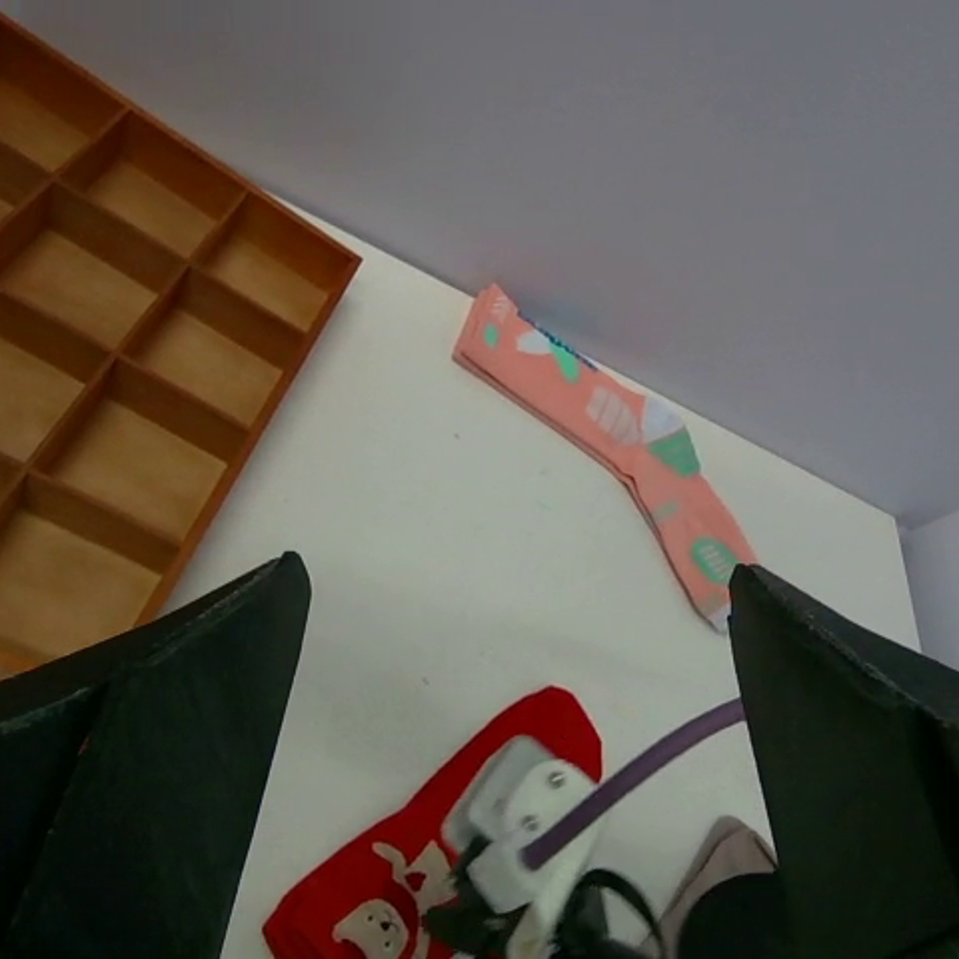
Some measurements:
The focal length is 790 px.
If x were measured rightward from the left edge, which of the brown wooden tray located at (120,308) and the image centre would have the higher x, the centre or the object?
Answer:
The centre.
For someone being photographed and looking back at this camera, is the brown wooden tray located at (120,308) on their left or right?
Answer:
Right.
